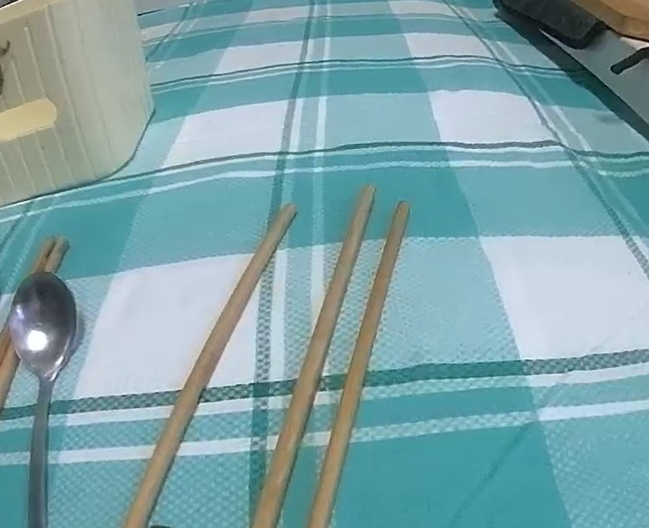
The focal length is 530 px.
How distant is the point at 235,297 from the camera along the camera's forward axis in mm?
223

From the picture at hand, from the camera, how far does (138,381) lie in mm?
194

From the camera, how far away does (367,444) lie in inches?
6.50

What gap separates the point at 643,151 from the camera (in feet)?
1.026

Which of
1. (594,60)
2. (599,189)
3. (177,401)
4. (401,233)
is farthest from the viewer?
(594,60)

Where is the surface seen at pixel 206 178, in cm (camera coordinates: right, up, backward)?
(-7.0, 5.2, -30.5)

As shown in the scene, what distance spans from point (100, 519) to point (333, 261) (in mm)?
144

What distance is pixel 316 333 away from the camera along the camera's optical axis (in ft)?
0.664

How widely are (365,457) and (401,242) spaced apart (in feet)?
0.366

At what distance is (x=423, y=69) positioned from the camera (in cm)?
42.0

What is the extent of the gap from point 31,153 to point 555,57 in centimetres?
46.6

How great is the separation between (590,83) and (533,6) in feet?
0.462

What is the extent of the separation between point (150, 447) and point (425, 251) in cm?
14.4

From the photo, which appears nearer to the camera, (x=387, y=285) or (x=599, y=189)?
(x=387, y=285)

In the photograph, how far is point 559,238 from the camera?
0.786 feet

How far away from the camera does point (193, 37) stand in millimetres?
562

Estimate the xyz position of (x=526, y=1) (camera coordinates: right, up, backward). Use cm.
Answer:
(20.6, 30.4, -50.5)

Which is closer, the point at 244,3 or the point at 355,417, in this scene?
the point at 355,417

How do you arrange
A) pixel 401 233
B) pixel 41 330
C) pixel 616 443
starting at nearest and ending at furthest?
pixel 616 443 → pixel 41 330 → pixel 401 233

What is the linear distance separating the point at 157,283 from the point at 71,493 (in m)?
0.106

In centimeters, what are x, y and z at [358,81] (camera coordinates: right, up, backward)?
(2.3, 14.7, -40.4)

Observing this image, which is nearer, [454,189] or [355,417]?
[355,417]

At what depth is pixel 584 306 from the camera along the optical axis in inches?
8.03
